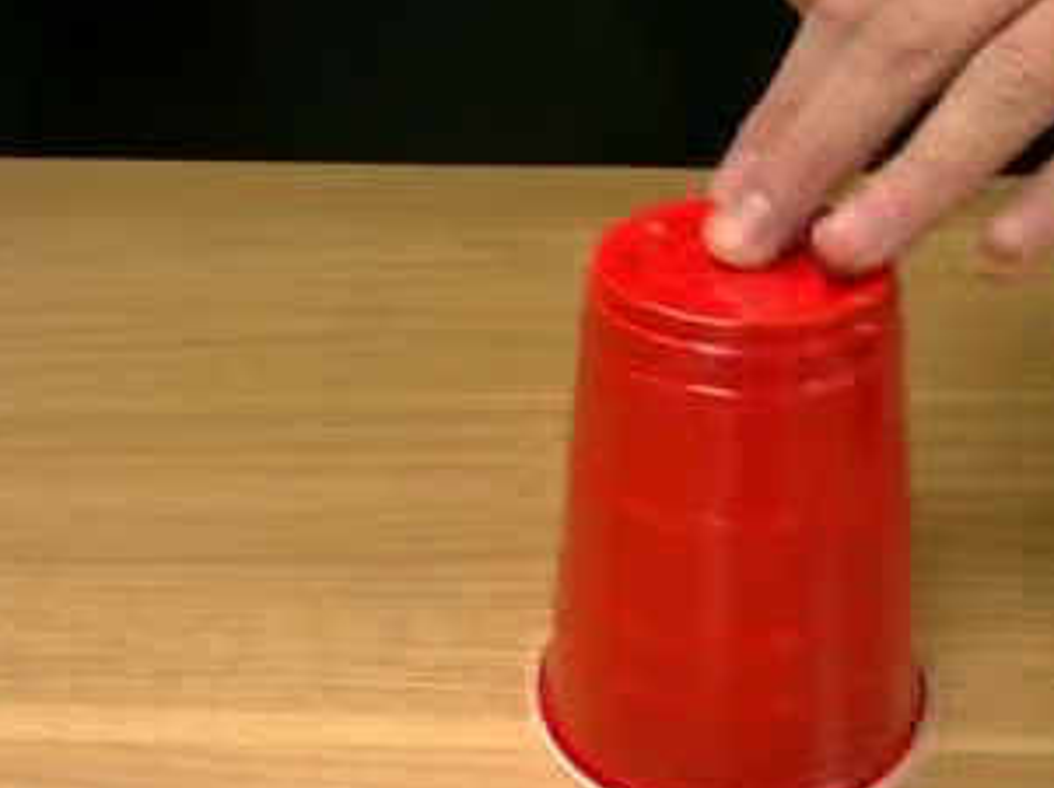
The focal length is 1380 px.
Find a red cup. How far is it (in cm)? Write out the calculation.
Location: (730, 677)
Opposite edges: (568, 499), (908, 540)
Span in pixels = √((908 − 568)² + (540 − 499)²) = 342 px
True span ≈ 7.3 cm
Distance = focal length × true span / span in pixels = 1380 × 7.3 / 342 = 29.5 cm
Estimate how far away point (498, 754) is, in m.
0.312
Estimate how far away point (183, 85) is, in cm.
65.0
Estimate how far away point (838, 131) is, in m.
0.263
